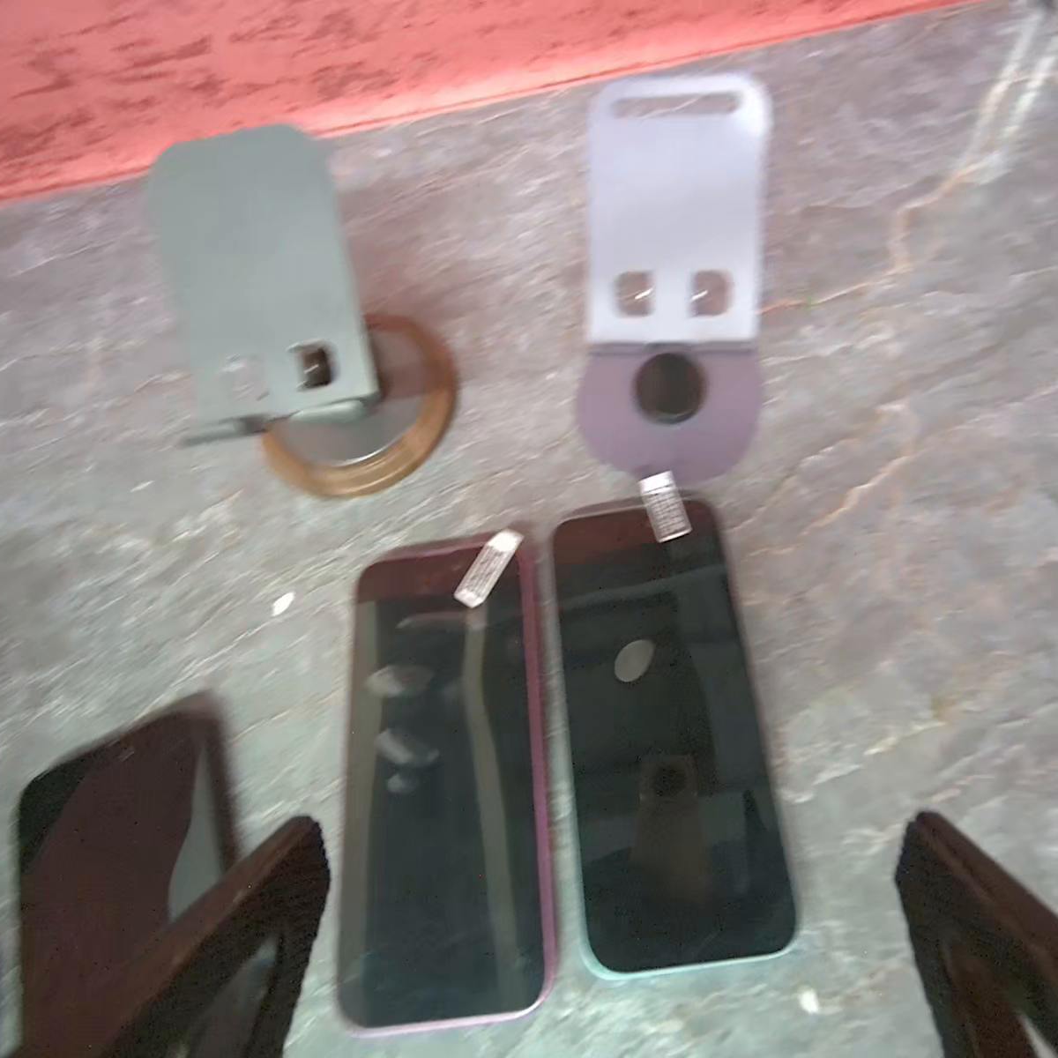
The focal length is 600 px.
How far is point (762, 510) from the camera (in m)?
0.25
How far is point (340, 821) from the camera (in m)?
0.21
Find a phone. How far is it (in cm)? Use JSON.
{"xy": [681, 843], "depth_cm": 19.5}
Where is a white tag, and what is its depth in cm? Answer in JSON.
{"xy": [499, 548], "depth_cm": 23.8}
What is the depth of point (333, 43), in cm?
35.3
